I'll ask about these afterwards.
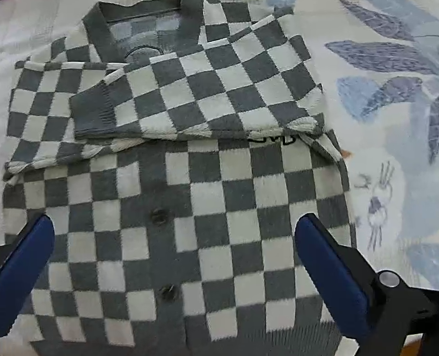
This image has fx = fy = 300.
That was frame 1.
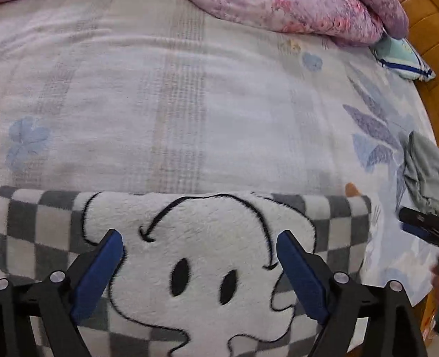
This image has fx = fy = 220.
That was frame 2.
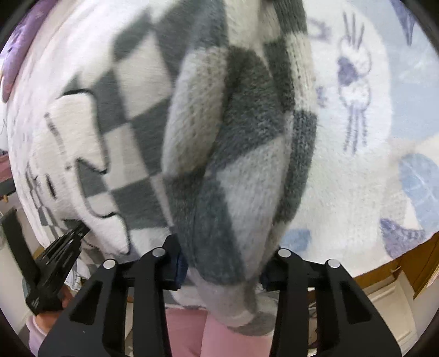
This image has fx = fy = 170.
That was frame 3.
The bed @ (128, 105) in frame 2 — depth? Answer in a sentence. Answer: The range from the camera to the bed @ (128, 105) in frame 2 is 26.5 cm.
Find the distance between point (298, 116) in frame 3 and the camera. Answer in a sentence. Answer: Seen from the camera, point (298, 116) in frame 3 lies at a depth of 6.6 cm.
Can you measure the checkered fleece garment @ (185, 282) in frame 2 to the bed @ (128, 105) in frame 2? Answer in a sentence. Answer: A string stretched from the checkered fleece garment @ (185, 282) in frame 2 to the bed @ (128, 105) in frame 2 would measure 23.9 cm.
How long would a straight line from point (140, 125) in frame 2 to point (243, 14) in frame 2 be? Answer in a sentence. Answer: The Euclidean distance from point (140, 125) in frame 2 to point (243, 14) in frame 2 measures 32.3 cm.
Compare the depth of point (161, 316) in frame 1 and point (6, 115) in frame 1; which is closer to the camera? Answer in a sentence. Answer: Between point (161, 316) in frame 1 and point (6, 115) in frame 1, the one closer to the camera is point (161, 316) in frame 1.
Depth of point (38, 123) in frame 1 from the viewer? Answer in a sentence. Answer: The camera sees point (38, 123) in frame 1 at a depth of 44.3 cm.
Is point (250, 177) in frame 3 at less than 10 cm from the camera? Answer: yes
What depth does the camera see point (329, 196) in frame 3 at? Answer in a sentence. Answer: The estimated depth of point (329, 196) in frame 3 from the camera is 9.3 cm.
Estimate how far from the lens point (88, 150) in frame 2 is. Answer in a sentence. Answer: From where the picture was taken, point (88, 150) in frame 2 is about 23.4 cm away.
